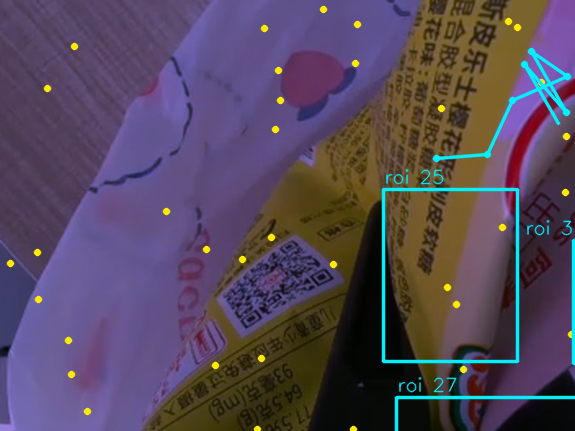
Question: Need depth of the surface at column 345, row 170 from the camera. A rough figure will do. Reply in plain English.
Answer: Somewhere near 5 inches.

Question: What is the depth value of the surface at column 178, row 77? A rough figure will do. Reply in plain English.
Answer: The depth is 8 inches.

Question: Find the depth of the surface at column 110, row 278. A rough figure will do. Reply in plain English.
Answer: Estimated at 7 inches.

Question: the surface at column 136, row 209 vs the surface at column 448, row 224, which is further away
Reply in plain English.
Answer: The surface at column 136, row 209 is more distant.

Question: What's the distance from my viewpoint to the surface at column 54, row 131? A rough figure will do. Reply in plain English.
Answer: Estimated at 10 inches.

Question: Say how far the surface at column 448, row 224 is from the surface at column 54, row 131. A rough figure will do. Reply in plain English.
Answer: roughly 9 inches

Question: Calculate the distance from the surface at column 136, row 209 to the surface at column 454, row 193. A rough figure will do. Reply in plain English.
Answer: The distance is about 5 inches.

